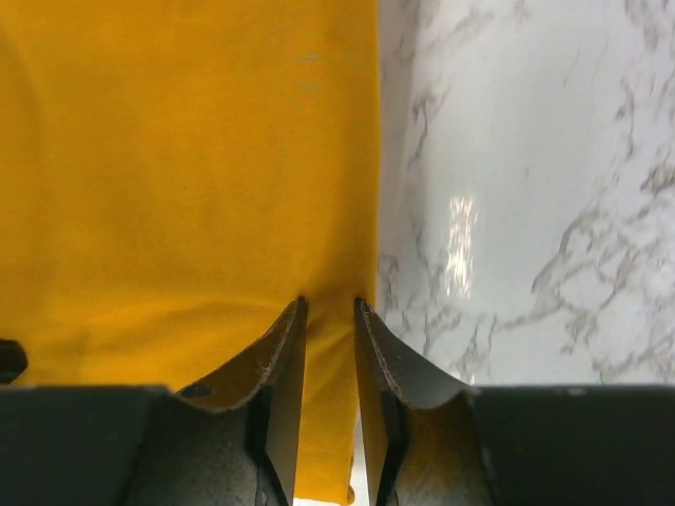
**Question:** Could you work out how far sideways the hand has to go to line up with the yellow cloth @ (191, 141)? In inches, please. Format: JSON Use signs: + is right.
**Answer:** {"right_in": -1.9}

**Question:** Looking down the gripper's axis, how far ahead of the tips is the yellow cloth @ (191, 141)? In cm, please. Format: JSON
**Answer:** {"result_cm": 4.2}

